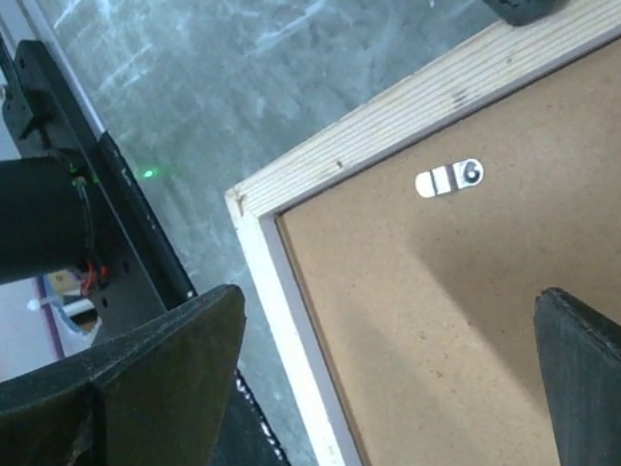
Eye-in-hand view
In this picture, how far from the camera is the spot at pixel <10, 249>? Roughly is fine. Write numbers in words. Twelve inches.
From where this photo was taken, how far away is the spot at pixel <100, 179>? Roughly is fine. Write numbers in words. Thirteen inches.
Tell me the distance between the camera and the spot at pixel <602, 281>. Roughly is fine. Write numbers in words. Five inches.
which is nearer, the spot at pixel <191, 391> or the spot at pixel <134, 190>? The spot at pixel <191, 391>.
